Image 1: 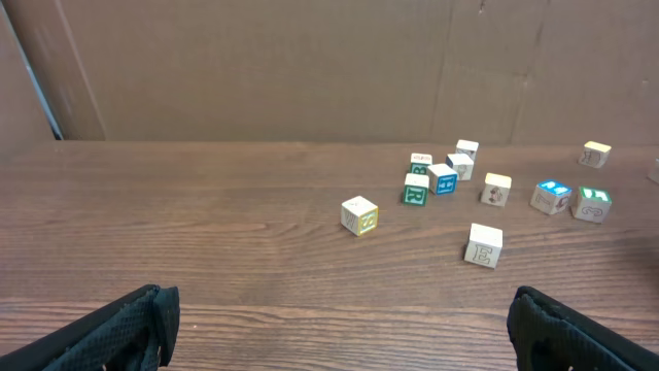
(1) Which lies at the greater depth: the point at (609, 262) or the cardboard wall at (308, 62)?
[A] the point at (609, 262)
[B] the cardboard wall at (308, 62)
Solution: B
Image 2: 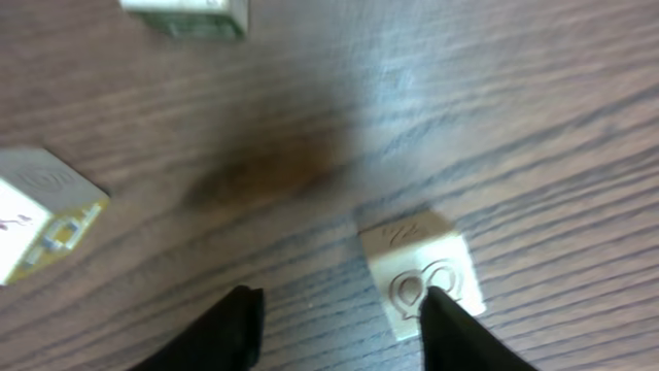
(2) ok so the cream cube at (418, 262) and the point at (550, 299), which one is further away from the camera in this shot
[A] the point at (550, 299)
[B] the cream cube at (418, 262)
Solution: A
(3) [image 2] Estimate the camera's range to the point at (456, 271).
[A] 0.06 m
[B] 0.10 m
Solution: B
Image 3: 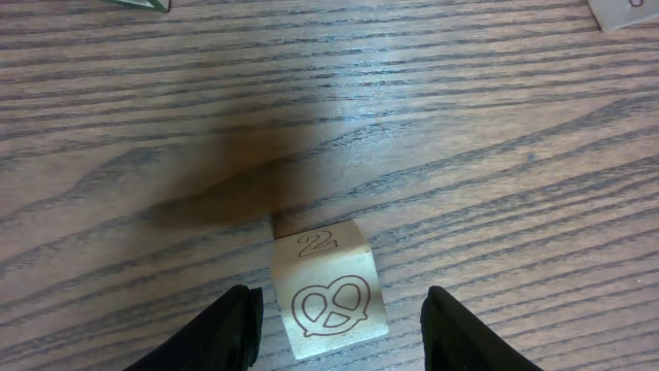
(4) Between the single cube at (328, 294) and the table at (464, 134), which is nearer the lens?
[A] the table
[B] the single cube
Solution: B
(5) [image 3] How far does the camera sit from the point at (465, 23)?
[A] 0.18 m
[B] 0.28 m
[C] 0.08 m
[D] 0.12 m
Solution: D
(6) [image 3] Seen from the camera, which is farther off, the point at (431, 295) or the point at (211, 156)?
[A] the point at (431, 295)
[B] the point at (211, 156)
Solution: B
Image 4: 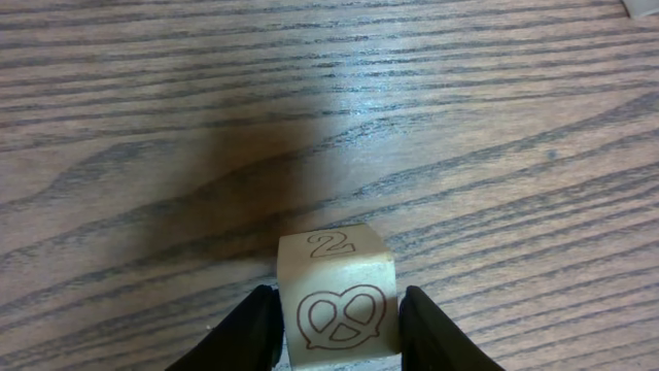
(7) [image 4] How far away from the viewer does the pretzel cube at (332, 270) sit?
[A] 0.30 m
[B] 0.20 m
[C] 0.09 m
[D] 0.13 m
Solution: C
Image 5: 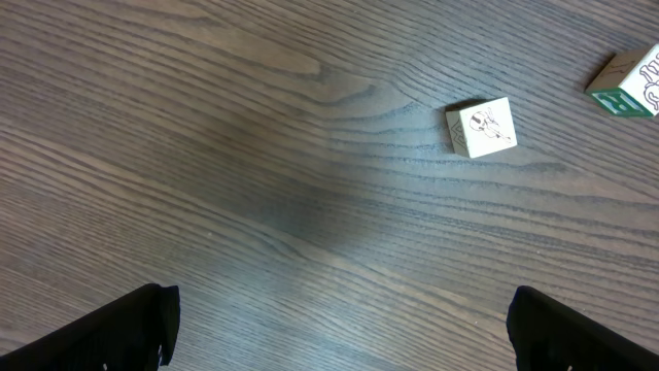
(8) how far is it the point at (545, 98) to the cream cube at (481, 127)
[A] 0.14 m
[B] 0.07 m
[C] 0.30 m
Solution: B
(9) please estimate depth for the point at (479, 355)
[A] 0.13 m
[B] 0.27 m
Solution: B
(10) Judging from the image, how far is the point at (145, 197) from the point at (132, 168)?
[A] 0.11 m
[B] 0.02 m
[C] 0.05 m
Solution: B
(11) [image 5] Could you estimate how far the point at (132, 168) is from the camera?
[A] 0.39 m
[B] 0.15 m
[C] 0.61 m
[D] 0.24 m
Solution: D
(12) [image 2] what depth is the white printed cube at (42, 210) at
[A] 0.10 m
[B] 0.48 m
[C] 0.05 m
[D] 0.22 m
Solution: A
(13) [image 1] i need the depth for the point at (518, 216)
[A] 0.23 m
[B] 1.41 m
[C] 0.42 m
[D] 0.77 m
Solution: C
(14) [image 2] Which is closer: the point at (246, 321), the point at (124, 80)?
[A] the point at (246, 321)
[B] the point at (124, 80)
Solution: A
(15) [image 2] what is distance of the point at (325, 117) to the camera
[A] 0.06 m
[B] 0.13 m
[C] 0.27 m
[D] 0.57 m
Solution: B
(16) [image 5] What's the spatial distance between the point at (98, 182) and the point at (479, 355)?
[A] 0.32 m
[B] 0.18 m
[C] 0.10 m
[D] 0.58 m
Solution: A
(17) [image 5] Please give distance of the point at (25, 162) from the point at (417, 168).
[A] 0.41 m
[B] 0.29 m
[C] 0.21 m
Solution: B
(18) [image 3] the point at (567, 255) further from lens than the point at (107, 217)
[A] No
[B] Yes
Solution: B
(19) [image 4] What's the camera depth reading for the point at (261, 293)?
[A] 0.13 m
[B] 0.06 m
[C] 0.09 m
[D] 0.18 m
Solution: C
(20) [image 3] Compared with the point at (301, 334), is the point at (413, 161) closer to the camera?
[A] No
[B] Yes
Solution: A
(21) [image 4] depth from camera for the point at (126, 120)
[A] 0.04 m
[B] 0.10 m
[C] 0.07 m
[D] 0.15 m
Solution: B
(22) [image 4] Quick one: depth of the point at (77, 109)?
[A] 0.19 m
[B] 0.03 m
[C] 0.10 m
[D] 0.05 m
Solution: C
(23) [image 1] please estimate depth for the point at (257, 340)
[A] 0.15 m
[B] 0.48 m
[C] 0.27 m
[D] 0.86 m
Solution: C
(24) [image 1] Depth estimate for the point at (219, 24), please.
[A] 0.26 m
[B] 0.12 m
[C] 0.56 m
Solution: C
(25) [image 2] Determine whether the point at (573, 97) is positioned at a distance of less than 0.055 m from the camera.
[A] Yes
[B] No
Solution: B
